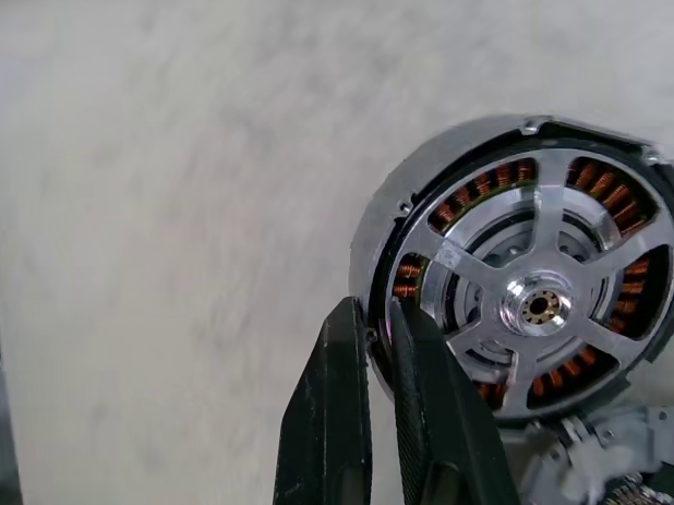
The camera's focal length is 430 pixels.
point (x=206, y=374) distance from viewpoint:
16.4 cm
point (x=568, y=492) camera distance:
12.4 cm
distance from point (x=206, y=374) to point (x=480, y=188):
12.2 cm
distance from camera to point (x=230, y=212):
17.9 cm
point (x=568, y=492) ↔ point (x=357, y=408) distance:
9.5 cm
point (x=357, y=408) compared to point (x=480, y=188), nearer:
point (x=357, y=408)
direct distance point (x=589, y=154)–point (x=230, y=212):
13.1 cm
